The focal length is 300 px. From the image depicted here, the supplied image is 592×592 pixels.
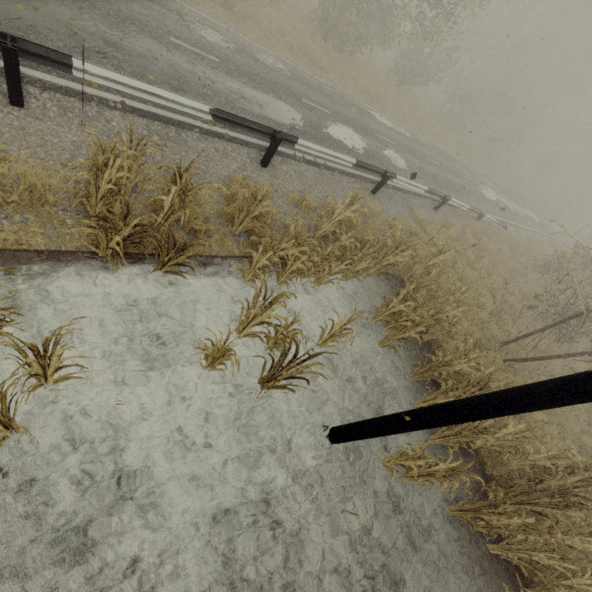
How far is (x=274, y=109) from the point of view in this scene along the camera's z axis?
393 inches

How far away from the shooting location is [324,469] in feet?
16.5

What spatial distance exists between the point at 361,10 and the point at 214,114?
19.4 metres

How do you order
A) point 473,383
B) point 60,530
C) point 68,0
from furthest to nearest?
point 68,0 > point 473,383 > point 60,530

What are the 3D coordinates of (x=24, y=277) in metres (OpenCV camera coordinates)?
(-3.83, -0.25, 4.17)

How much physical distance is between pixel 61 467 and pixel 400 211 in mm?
12309

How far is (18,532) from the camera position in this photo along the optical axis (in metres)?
3.04

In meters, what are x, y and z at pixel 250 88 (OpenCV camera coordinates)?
(-1.52, -6.87, 9.80)

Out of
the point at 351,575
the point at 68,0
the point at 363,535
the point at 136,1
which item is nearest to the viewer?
the point at 351,575

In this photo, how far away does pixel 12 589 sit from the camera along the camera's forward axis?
2.85 m

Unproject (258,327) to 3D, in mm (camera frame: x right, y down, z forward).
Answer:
(-741, 631, 5852)

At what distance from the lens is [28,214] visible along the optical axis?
430cm

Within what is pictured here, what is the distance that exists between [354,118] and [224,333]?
1352 cm

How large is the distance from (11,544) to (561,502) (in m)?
8.61

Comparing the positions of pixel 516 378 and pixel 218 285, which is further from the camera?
pixel 516 378

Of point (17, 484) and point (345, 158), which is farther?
point (345, 158)

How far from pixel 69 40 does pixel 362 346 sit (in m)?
9.27

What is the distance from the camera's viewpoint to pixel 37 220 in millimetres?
4340

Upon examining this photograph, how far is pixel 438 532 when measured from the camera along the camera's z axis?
5.50 meters

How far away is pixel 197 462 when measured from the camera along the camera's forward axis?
4160mm

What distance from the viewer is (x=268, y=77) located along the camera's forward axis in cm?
1117

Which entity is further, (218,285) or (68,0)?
(68,0)
